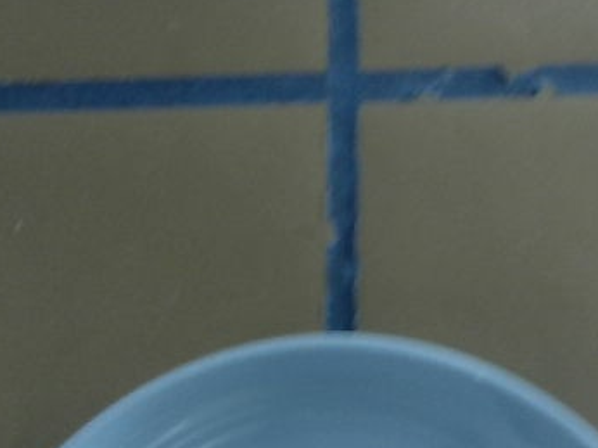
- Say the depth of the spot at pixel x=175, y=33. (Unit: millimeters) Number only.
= 254
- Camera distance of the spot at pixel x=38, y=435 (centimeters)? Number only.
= 23.9
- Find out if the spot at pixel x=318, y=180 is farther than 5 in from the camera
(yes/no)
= Yes
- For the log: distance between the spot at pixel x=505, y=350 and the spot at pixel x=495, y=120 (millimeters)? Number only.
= 68
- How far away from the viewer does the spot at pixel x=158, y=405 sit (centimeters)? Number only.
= 21.2
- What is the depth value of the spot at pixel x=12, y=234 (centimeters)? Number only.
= 25.0
